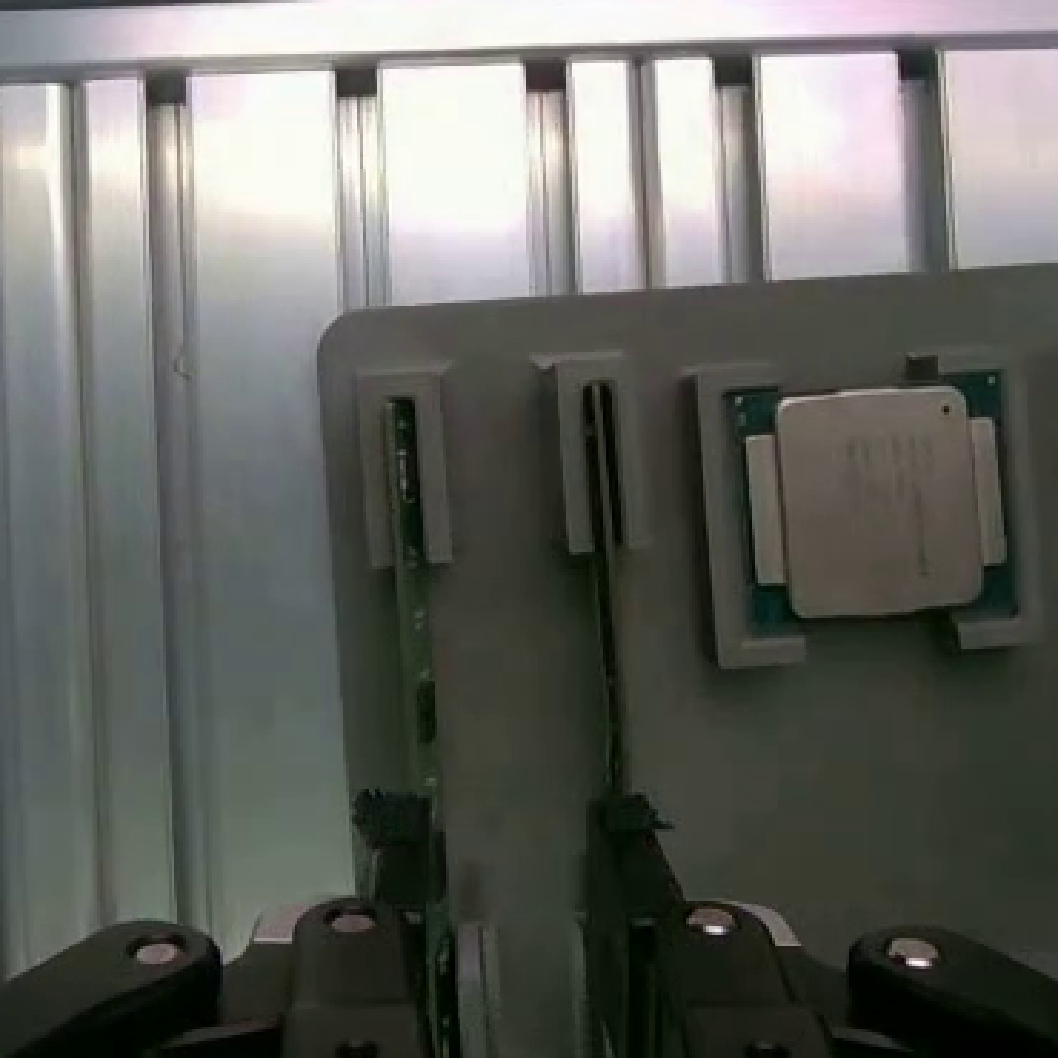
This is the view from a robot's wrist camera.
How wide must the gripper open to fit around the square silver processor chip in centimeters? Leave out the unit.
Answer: 3.8
